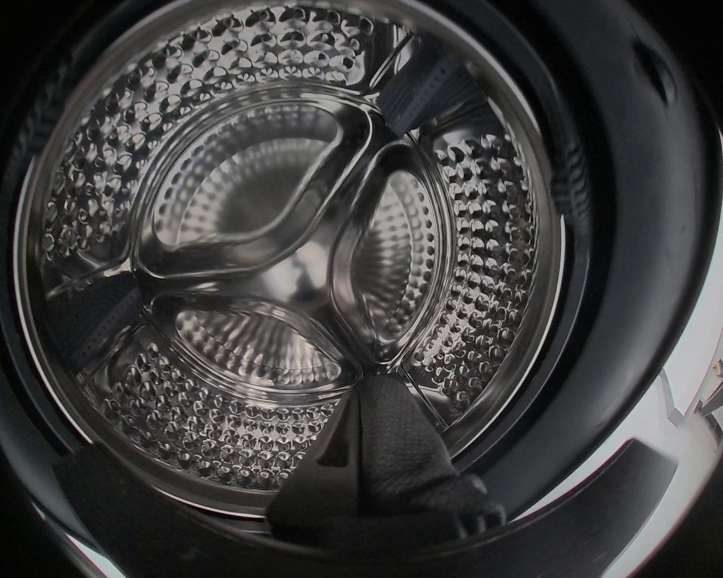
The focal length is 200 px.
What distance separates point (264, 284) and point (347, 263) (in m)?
0.111

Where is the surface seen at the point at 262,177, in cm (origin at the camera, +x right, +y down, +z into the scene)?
(-12.4, -14.1, 21.1)

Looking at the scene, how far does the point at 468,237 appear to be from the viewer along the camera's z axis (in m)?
0.272

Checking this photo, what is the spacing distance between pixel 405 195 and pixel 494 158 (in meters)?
0.143

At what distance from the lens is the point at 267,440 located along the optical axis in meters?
0.241

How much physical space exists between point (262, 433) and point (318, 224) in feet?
1.078

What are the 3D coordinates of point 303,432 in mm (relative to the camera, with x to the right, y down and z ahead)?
(-95, 240, 275)

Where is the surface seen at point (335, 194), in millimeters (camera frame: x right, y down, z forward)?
(-31, -116, 227)

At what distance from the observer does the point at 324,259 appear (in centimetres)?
24.3

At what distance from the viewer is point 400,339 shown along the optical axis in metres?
0.369

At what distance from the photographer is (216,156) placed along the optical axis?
188 millimetres

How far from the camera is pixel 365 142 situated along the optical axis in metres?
0.226

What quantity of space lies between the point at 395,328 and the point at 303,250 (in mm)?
226

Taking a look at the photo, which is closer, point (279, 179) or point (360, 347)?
point (279, 179)

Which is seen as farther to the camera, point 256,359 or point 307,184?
point 256,359

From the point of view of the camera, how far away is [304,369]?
0.324 metres

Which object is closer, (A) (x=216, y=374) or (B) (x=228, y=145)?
(B) (x=228, y=145)

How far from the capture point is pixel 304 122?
20.6 centimetres

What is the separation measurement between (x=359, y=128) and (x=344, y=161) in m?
0.055

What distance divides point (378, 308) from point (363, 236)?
0.435 ft

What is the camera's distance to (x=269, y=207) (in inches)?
8.42
